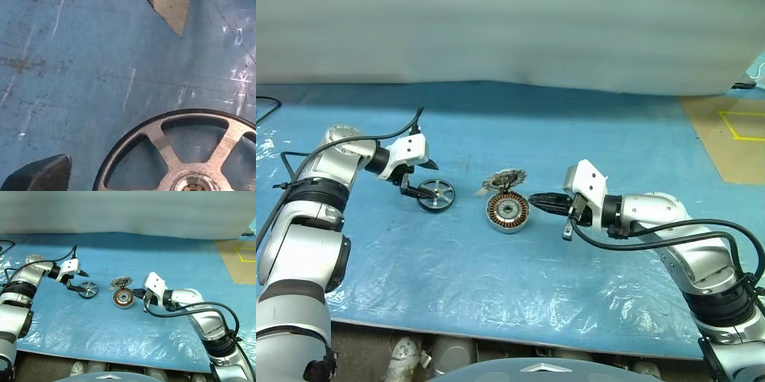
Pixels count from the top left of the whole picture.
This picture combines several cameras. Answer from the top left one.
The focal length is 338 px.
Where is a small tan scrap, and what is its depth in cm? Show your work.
Position in the image: (170, 3)
Edges: (149, 2), (187, 11)
Span in the image = √((187 − 149)² + (11 − 2)²) = 39 px
Actual span ≈ 2.1 cm
Depth = focal length × actual span ÷ span in the image = 338 × 2.1 ÷ 39 = 18.2 cm
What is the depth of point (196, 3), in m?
0.181
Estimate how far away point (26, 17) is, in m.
0.189
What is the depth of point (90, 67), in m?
0.180
